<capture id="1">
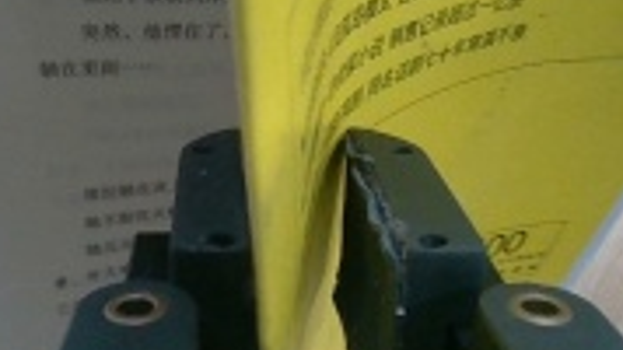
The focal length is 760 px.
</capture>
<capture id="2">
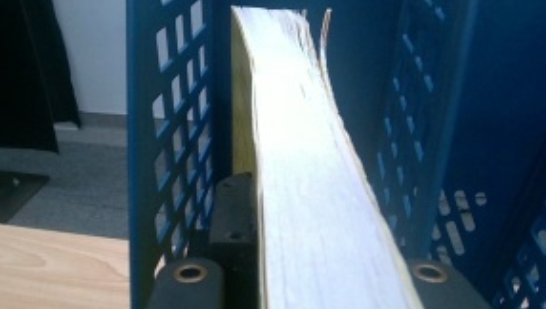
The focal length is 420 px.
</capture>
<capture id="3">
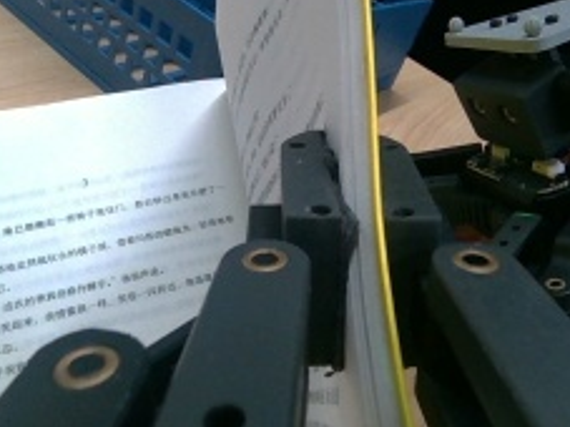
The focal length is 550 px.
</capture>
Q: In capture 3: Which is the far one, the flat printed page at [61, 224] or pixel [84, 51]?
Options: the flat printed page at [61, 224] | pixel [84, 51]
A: pixel [84, 51]
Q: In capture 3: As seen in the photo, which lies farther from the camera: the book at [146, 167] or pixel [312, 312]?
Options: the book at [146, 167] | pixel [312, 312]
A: the book at [146, 167]
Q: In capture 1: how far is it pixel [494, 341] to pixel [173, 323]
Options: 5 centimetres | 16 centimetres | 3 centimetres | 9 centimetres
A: 3 centimetres
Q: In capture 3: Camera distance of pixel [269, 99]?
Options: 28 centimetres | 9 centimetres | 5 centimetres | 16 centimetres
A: 16 centimetres
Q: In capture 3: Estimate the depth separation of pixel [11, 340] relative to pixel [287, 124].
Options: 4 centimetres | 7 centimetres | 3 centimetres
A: 4 centimetres
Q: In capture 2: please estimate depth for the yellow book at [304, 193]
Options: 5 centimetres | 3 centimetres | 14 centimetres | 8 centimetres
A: 8 centimetres
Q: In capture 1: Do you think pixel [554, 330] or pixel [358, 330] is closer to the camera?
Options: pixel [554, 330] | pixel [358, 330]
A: pixel [554, 330]
